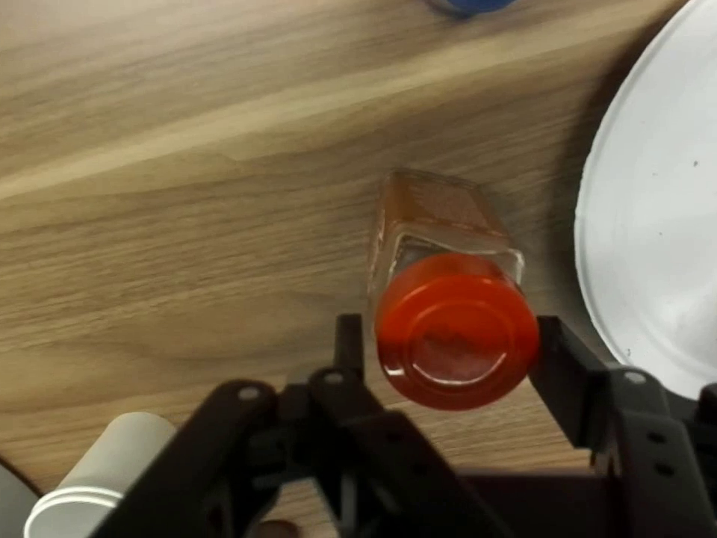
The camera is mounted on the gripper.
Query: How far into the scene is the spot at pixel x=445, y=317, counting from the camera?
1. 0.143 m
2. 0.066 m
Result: 1
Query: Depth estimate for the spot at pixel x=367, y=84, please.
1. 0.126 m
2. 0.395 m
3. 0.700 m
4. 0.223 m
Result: 4
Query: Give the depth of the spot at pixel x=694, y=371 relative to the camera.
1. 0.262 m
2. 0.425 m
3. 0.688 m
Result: 1
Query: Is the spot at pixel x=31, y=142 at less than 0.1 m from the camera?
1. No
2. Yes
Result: 1
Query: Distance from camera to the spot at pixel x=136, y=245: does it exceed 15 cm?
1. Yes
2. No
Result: 1
